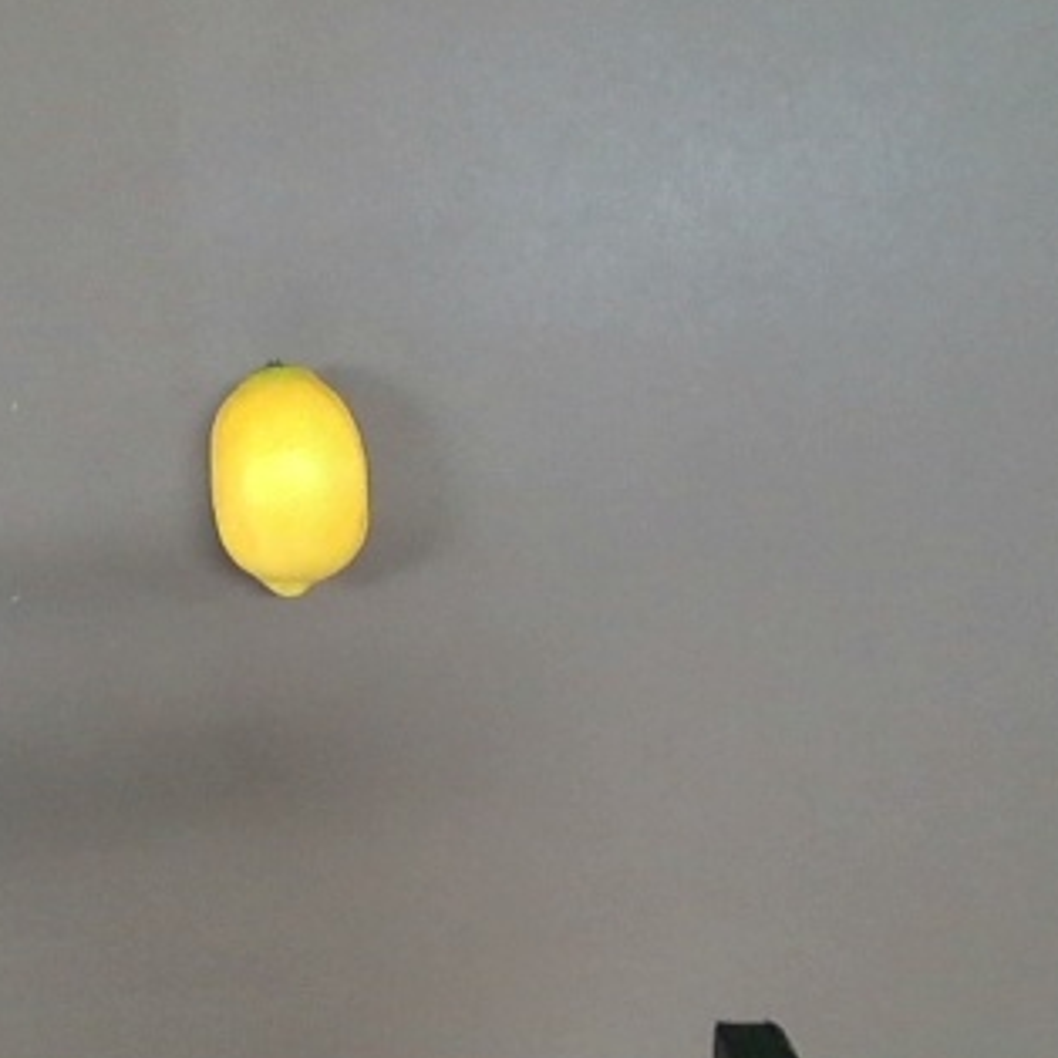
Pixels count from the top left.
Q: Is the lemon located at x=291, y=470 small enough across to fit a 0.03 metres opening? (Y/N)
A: N
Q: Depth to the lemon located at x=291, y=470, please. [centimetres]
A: The distance from the camera to the lemon located at x=291, y=470 is 49.9 centimetres.
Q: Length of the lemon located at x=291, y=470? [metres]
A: The overall length of the lemon located at x=291, y=470 works out to 0.091 metres.
